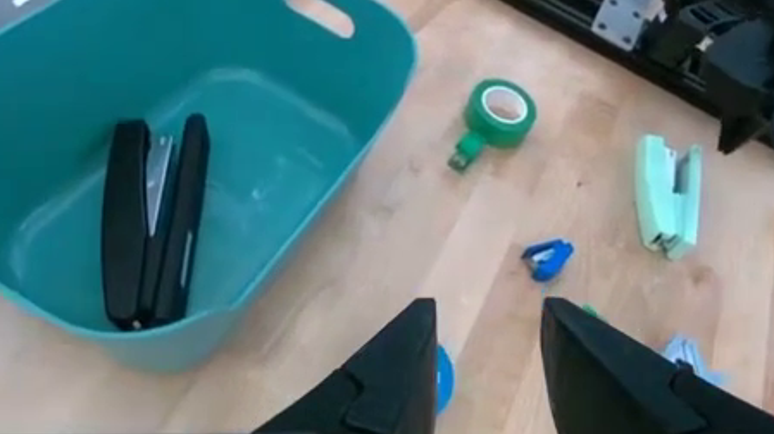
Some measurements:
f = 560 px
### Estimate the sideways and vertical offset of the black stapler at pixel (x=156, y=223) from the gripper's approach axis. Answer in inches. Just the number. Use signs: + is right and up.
-7, -3

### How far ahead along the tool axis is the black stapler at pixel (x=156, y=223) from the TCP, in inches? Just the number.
9

